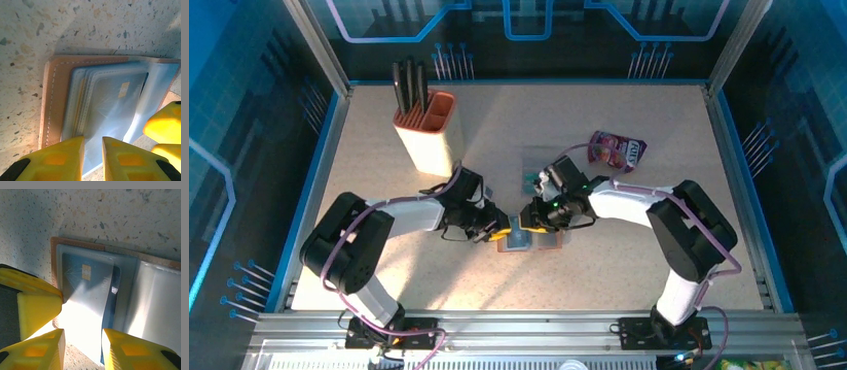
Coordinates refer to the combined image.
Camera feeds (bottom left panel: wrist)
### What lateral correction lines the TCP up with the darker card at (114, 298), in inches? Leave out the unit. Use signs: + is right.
0.9

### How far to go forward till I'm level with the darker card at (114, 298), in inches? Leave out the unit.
0.9

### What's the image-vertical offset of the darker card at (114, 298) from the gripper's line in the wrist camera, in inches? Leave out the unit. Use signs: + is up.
0.5

